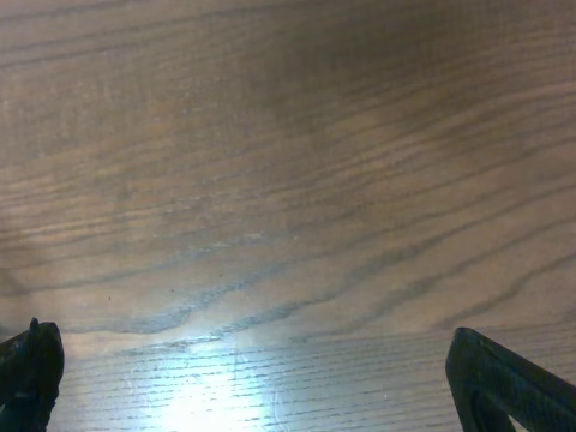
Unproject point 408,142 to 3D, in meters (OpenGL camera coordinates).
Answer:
(0.065, 0.040, -0.218)

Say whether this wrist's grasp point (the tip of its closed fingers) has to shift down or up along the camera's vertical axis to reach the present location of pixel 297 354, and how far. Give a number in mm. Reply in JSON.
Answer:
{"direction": "down", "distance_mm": 45}

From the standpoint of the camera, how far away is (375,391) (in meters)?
0.223

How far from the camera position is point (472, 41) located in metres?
0.215

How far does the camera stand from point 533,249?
0.215 metres

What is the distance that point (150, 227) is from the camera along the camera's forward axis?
0.231 m

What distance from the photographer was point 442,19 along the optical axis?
216 millimetres

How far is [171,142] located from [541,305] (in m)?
0.223

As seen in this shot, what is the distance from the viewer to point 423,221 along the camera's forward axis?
21.8 cm

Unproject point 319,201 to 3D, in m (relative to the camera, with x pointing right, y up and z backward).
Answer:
(0.017, 0.008, -0.223)

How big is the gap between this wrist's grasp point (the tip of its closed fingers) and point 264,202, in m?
0.137

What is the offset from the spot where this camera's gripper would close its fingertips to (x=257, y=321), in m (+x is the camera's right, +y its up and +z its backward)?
(-0.010, -0.027, -0.132)

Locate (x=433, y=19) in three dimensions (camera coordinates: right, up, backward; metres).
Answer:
(0.078, 0.106, -0.216)

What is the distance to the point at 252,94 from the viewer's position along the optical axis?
0.735ft

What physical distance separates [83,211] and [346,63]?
18.1 cm

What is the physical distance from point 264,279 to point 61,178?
143mm

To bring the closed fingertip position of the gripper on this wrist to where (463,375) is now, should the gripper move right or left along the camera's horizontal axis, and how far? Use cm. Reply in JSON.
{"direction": "right", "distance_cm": 4.9}

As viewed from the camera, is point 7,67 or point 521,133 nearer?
point 521,133

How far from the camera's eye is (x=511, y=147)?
0.703 ft

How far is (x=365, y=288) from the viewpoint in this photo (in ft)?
0.727

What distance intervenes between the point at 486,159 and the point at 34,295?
28.3 centimetres

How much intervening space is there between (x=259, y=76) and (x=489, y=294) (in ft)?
0.571

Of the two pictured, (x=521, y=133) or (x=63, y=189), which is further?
(x=63, y=189)

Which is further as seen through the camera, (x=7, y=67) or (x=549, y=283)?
(x=7, y=67)

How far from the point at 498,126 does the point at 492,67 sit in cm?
3.1
